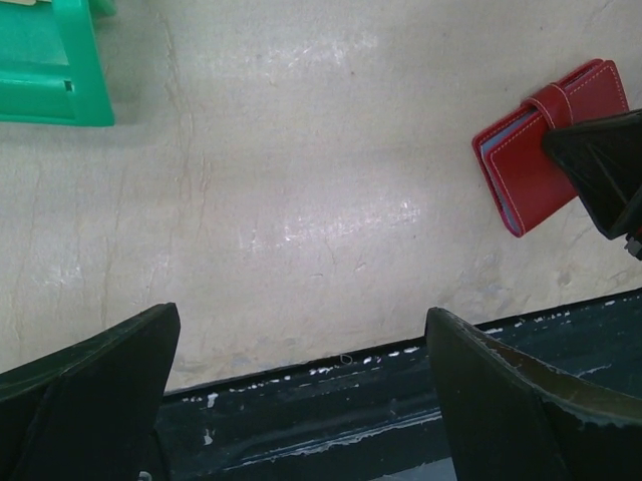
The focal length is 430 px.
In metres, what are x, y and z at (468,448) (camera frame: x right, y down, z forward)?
(0.036, 0.051, 0.104)

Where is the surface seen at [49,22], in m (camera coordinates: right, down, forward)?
(-0.128, -0.103, 0.203)

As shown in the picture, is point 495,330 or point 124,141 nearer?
point 124,141

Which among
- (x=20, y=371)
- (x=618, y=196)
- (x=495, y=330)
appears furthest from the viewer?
(x=495, y=330)

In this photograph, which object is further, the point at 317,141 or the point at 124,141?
the point at 317,141

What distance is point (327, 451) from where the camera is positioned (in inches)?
12.58

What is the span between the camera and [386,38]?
0.25 meters

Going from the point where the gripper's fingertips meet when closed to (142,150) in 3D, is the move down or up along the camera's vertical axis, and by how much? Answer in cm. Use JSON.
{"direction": "up", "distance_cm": 7.4}

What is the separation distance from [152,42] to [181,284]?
134mm

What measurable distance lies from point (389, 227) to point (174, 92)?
0.15m

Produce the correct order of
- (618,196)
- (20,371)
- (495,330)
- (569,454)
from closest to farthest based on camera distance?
(569,454)
(20,371)
(618,196)
(495,330)

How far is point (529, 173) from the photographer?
276 mm

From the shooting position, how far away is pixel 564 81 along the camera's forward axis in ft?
0.92

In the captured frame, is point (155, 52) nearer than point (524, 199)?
Yes

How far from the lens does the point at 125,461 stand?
0.351ft

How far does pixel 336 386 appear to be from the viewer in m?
0.31

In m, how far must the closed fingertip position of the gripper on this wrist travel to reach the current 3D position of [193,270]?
0.13

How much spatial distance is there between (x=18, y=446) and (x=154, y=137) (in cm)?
19.0

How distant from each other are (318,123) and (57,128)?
137mm

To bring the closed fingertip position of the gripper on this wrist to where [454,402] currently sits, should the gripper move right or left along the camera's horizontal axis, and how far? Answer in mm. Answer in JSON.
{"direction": "right", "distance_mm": 43}

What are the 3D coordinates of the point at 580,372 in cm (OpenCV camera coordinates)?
(22.4, 11.4, 36.6)

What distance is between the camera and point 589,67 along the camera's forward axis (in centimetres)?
27.7

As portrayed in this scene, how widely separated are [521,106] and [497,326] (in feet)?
0.54

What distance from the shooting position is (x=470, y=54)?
26.4 centimetres

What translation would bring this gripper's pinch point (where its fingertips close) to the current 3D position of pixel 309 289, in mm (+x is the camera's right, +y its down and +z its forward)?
(-1, 6, 135)

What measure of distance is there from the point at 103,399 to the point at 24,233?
0.584 feet

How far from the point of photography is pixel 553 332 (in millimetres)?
349
